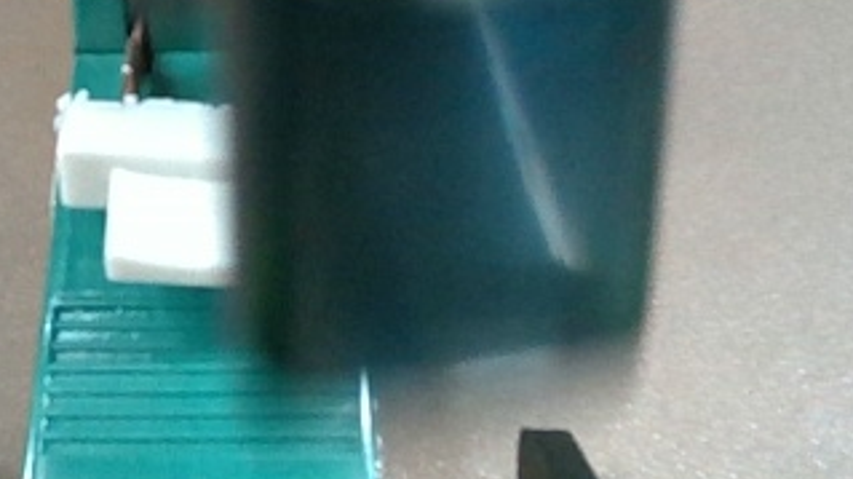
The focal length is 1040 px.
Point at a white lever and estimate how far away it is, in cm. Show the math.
Pixel: (148, 194)
Endpoints: (166, 285), (174, 179)
Span in pixels = sqrt((174 - 166)^2 + (285 - 179)^2) = 106 px
Actual span ≈ 1.3 cm
Distance from the camera = focal length * actual span / span in pixels = 1040 * 1.3 / 106 = 12.8 cm
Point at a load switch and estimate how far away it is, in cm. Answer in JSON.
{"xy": [201, 370], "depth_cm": 13.0}
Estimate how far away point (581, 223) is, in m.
0.092
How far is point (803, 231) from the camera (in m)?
0.173
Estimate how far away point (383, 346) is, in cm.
9.6
